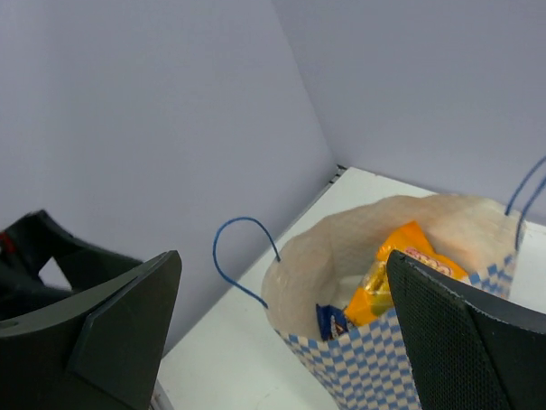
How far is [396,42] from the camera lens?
0.601 metres

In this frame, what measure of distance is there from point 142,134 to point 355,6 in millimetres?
446

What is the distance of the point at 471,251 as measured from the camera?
505 millimetres

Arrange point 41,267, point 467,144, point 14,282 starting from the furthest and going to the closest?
1. point 467,144
2. point 41,267
3. point 14,282

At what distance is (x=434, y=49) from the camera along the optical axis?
55.8 centimetres

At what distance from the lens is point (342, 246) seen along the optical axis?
1.816ft

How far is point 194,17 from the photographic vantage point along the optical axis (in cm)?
66.8

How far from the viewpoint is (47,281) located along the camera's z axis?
0.638 m

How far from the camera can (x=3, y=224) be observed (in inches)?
22.77

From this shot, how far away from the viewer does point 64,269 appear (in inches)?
14.07

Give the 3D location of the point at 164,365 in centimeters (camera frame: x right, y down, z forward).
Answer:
(-23.7, 35.1, 77.6)

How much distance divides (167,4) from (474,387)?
0.723 meters

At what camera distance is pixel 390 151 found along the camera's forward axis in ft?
2.658

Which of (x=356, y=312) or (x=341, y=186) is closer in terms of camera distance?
(x=356, y=312)

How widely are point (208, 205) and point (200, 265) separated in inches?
5.79

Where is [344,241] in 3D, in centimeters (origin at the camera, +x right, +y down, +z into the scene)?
(11.0, 5.6, 54.6)

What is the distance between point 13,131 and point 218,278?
1.678 ft

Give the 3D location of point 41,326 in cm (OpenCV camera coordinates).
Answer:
(-4.7, 2.5, 7.2)

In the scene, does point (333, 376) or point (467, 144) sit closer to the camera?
point (333, 376)

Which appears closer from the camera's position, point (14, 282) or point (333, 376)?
point (14, 282)

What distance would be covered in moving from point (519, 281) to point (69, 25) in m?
0.841

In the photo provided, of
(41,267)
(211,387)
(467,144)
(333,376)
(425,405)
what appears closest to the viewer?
(425,405)

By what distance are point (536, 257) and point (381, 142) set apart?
382 mm
